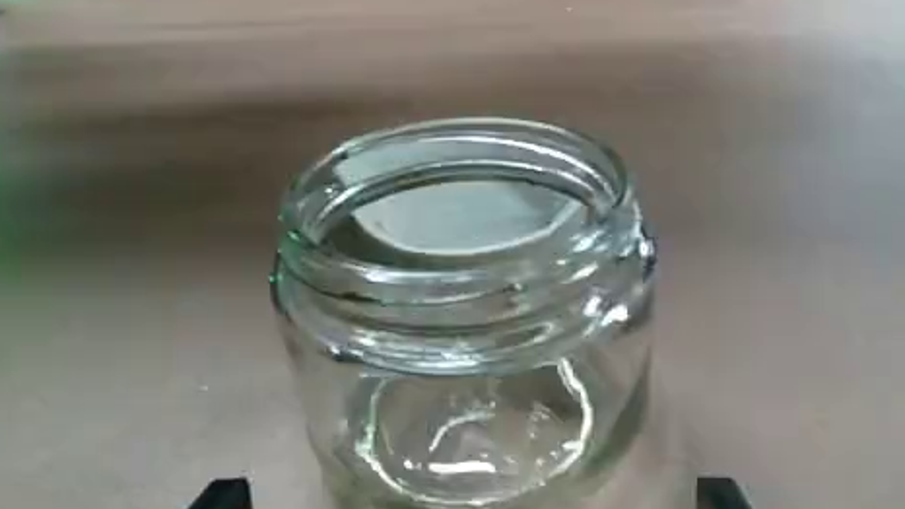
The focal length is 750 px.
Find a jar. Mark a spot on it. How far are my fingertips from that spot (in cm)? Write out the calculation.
Where the fingertips would meet: pixel (479, 488), depth ≈ 15.6 cm
Jar: pixel (465, 269), depth ≈ 18.6 cm
Ahead = object depth - fingertip depth = 18.6 - 15.6 = 3.0 cm
Right of the fingertips ≈ -0.5 cm
Down from the fingertips ≈ -4.4 cm
Distance = sqrt(ahead^2 + right^2 + down^2) = sqrt(3.0^2 + (-0.5)^2 + (-4.4)^2) = 5.3 cm
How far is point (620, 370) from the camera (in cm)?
20.7
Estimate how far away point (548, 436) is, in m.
0.186
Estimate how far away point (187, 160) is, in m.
0.348
